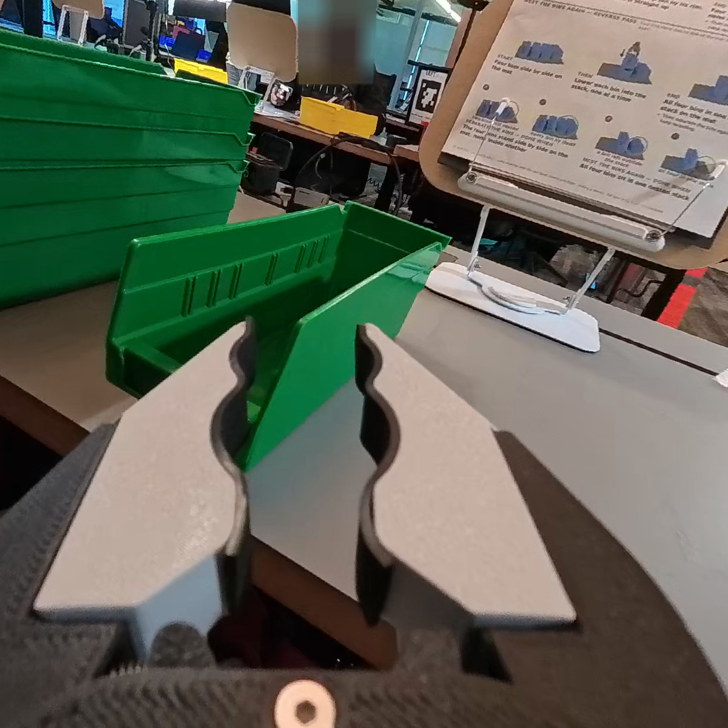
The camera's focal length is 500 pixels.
Between the single green bin at column 267, row 290 and the stand at column 566, row 328, the one more in the foreground is the single green bin.
Of the pair the point at column 29, row 168 and the point at column 662, row 507, the one farther out is the point at column 662, row 507.
From the viewpoint of this photo, the point at column 252, row 287 is 35.4cm away.
The estimated depth of the point at column 234, row 62 from the camera is 211.9cm.
Checking the point at column 285, row 172 against the point at column 454, row 185, the farther from the camera turns out to be the point at column 285, row 172.
Looking through the camera, the point at column 231, row 51 is about 208.6cm away.
Going straight from the point at column 285, row 172 to the single green bin at column 267, row 290 covers 210.2cm.
